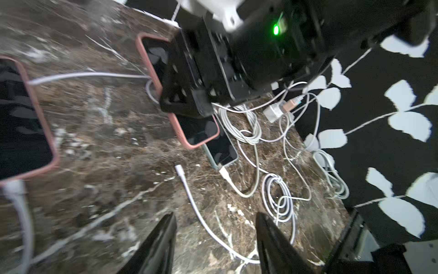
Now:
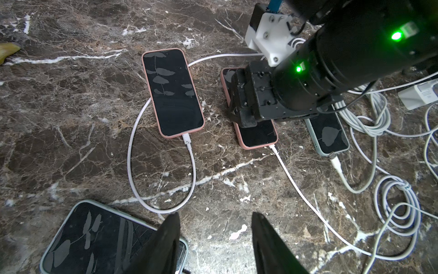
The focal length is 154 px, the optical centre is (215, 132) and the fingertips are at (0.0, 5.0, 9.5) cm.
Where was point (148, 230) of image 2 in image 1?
out of view
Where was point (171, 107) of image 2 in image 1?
out of view
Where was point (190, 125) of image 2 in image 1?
[21, 168]
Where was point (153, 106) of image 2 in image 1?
out of view
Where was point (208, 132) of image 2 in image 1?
[68, 170]
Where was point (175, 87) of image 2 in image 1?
out of view
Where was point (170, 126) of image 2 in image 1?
out of view
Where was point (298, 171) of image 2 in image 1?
[197, 191]
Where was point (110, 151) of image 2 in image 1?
out of view
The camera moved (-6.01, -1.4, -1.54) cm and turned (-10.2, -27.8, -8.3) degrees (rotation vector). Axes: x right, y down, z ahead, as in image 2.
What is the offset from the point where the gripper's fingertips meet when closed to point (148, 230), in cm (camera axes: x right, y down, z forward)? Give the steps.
Match in image 1: out of view, so can't triangulate
Estimated depth ≈ 19.5 cm
Right of the camera ≈ -8.5 cm
Down from the camera ≈ 11.6 cm
Offset = (right, down, depth) - fingertips = (-8.5, 11.6, 19.5) - (0.0, 5.0, 9.5) = (-8.5, 6.6, 10.0) cm
Between the fingers? no
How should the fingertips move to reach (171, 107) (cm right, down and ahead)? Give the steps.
Match in image 1: out of view, so can't triangulate
Estimated depth ≈ 24.8 cm
Right of the camera ≈ -7.0 cm
Down from the camera ≈ -3.8 cm
Offset = (right, down, depth) - fingertips = (-7.0, -3.8, 24.8) - (0.0, 5.0, 9.5) = (-7.0, -8.8, 15.3) cm
Between the fingers? no
